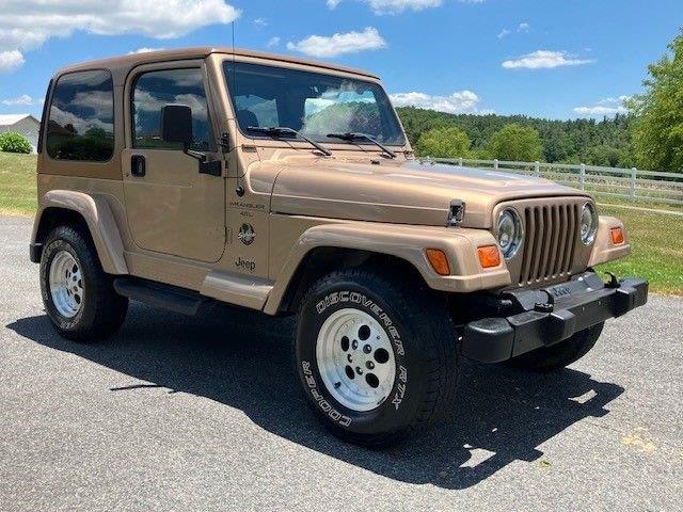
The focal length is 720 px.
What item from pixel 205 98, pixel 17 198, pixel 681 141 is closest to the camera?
pixel 205 98

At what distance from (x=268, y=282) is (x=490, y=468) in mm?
1599

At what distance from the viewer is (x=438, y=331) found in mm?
3416

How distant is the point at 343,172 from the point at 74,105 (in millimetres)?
2682

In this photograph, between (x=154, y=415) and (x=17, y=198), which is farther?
(x=17, y=198)

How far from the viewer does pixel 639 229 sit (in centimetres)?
1475

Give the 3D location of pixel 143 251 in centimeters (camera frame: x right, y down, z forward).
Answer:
(-137, -3, 495)

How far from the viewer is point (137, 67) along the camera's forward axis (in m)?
4.98

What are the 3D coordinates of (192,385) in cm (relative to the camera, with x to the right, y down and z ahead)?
(-96, 84, 461)

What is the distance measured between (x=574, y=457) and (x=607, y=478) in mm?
253

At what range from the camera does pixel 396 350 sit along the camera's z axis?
3.46m

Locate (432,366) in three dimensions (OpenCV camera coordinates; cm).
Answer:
(43, 52, 337)

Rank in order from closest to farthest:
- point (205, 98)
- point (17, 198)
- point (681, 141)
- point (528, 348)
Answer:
point (528, 348) → point (205, 98) → point (17, 198) → point (681, 141)

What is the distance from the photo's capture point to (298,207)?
3.99 m

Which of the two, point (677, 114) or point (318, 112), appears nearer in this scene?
point (318, 112)

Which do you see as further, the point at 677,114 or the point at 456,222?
the point at 677,114

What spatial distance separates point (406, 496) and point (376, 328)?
0.84 metres

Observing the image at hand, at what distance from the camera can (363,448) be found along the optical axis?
3684 millimetres

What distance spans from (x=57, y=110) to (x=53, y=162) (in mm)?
418

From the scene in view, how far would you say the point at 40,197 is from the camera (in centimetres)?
581

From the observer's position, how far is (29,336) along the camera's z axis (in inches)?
223

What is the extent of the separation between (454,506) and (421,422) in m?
0.48

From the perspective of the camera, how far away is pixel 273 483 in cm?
327
